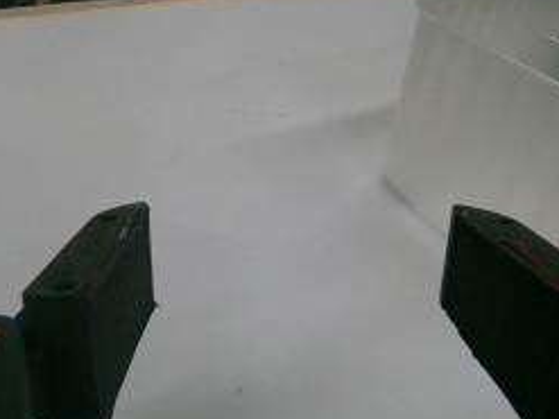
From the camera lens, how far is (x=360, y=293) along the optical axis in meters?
0.208

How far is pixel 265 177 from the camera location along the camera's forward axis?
0.254 m

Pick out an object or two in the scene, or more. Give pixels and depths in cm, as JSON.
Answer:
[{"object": "tray wall", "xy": [551, 155], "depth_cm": 17.9}]

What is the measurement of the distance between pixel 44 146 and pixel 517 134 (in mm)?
218

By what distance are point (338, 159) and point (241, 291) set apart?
0.354 feet

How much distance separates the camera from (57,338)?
66mm

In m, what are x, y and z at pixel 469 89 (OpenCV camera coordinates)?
(0.074, -0.047, 0.196)

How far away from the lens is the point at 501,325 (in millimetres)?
86

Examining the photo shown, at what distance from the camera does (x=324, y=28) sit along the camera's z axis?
410 millimetres

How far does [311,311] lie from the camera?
0.197 m

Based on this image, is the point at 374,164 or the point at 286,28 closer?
the point at 374,164

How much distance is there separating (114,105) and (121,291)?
228 mm

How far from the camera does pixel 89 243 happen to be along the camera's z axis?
3.18 inches

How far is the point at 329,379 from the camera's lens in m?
0.177

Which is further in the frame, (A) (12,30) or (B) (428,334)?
(A) (12,30)

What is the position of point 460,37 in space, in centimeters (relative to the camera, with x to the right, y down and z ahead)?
(6.9, -6.6, 19.2)

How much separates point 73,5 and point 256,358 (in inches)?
13.06

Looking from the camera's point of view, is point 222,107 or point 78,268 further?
point 222,107
